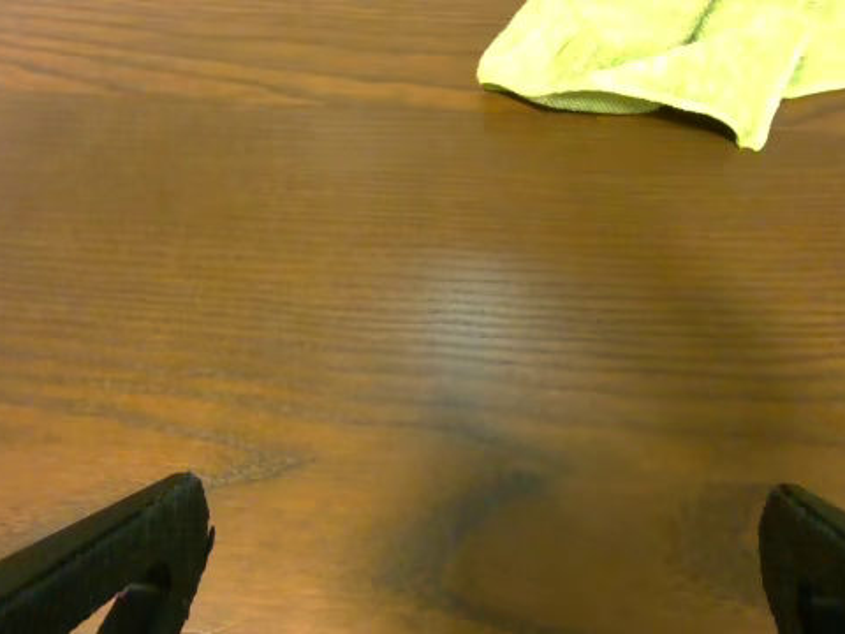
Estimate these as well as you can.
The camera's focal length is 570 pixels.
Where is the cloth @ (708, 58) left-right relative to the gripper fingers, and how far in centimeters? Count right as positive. 10.4
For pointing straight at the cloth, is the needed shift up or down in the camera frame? up
